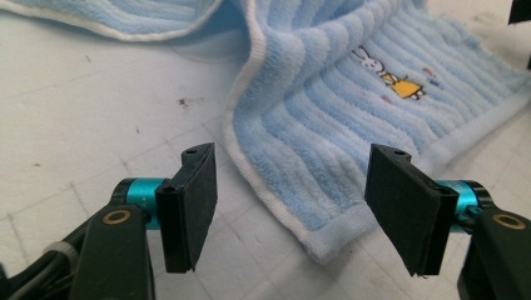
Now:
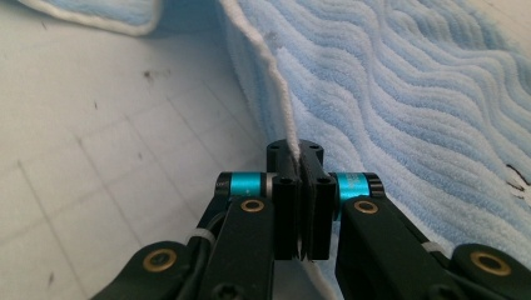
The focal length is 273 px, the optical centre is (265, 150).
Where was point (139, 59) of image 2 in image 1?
[175, 88]
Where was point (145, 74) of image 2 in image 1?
[181, 102]
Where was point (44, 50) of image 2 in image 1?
[90, 81]
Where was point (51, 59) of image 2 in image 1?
[97, 89]
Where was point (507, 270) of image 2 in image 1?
on the gripper
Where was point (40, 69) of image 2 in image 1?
[87, 98]
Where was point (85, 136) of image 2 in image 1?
[130, 159]
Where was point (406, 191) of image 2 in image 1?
hidden
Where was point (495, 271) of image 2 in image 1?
on the gripper
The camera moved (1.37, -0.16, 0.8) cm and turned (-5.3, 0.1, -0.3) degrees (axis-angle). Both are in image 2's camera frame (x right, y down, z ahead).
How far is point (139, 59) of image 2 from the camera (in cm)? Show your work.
Match in image 1: (175, 88)
Lens distortion: small
With the camera's turn undone = (175, 88) rotated by (5.3, -0.1, 0.3) degrees = (173, 60)
Shift in x = 173 - 139 = 34 px
Pixels from centre = 173 - 265 = -92 px
Depth = (focal length * move right - pixels from centre * move ahead) / shift = (273 * 1.37 - (-92) * 0.8) / 34 = (374.01 - (-73.6)) / 34 = 447.61 / 34 = 13.2 cm
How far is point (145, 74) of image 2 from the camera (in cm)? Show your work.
Match in image 1: (181, 102)
Lens distortion: small
With the camera's turn undone = (181, 102) rotated by (5.3, -0.1, 0.3) degrees = (179, 75)
Shift in x = 179 - 145 = 34 px
Pixels from centre = 179 - 265 = -86 px
Depth = (focal length * move right - pixels from centre * move ahead) / shift = (273 * 1.37 - (-86) * 0.8) / 34 = (374.01 - (-68.8)) / 34 = 442.81 / 34 = 13.0 cm
